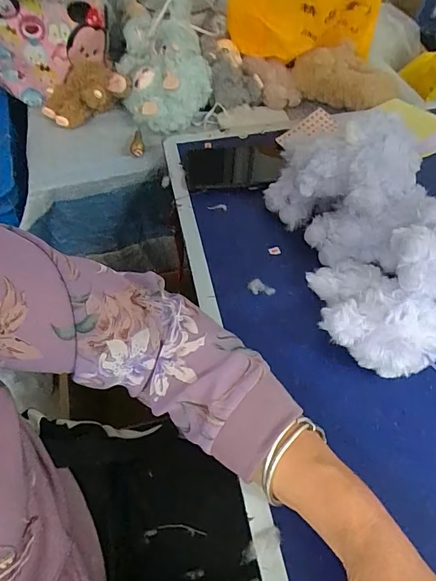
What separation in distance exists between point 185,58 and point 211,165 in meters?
0.178

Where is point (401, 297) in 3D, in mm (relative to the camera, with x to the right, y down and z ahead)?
(162, 6, 371)

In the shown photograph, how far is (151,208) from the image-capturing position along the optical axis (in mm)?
646

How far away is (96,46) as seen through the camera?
25.63 inches

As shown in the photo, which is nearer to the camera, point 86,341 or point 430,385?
point 86,341

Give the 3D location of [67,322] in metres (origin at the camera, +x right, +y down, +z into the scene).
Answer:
(-0.105, 0.022, 0.292)

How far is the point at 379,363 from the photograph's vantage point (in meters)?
0.379

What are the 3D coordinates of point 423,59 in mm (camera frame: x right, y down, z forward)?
(491, -553, 1003)

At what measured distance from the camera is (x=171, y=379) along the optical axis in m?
0.345

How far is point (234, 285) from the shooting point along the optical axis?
0.460 metres

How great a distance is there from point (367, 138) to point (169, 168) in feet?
0.826

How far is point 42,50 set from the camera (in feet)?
2.015

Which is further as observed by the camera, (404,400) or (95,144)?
(95,144)

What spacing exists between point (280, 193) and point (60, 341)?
0.315 meters

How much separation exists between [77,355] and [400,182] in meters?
0.346

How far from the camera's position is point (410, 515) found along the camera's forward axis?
32.8 centimetres

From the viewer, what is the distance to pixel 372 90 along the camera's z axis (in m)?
0.627

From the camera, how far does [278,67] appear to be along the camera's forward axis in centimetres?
65.2

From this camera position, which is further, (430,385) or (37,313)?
(430,385)

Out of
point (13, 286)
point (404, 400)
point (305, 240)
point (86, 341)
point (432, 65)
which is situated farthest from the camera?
point (432, 65)

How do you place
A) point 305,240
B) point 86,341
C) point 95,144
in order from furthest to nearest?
point 95,144 → point 305,240 → point 86,341

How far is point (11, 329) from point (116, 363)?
0.085 metres

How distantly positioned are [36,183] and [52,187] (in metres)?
0.029
